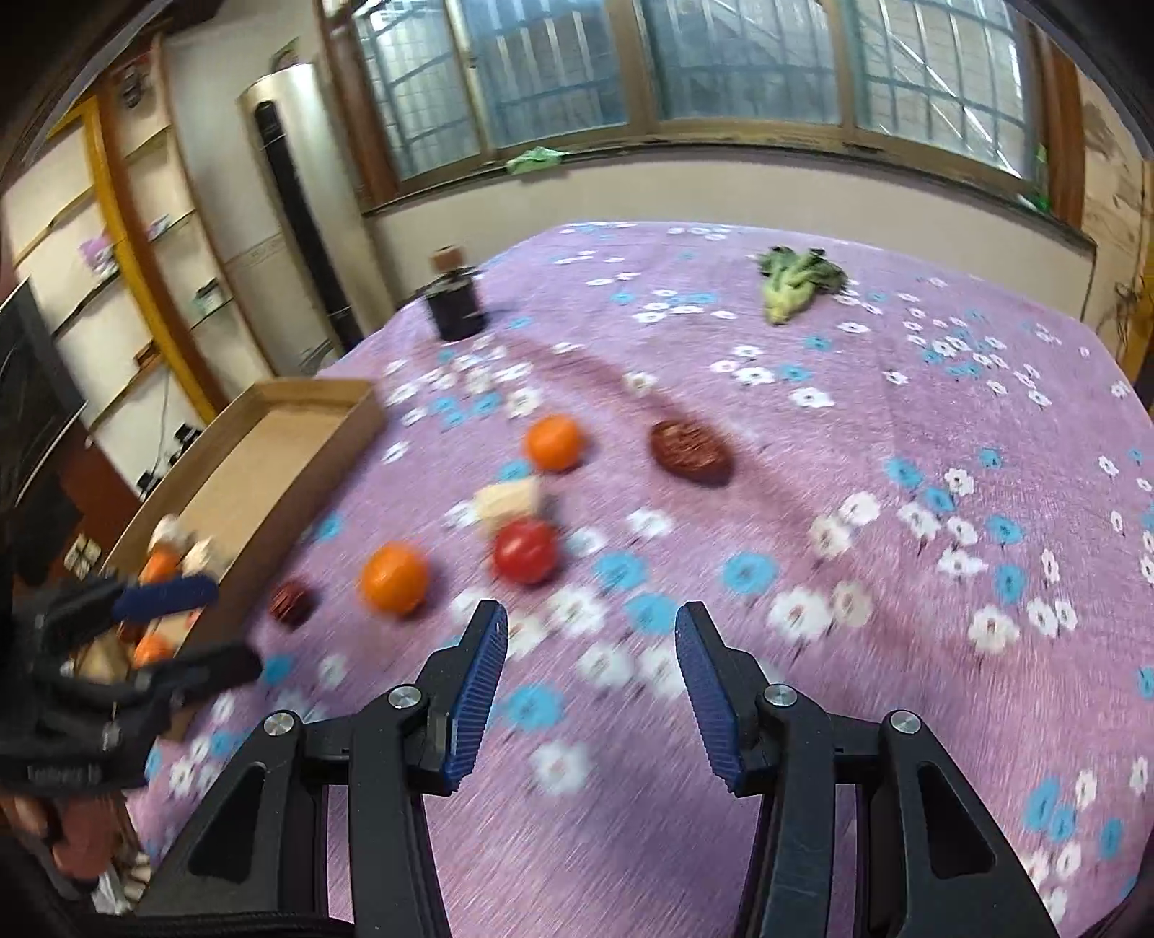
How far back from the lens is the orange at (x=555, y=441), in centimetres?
~23.5 centimetres.

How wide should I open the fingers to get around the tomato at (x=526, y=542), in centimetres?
~2.8 centimetres.

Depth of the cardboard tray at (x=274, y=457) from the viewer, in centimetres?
~31.6 centimetres.

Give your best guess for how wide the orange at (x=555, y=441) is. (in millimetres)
~32 millimetres.

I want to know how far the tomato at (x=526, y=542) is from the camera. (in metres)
~0.187 metres.

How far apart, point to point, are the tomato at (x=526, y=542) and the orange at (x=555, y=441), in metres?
~0.069 metres.

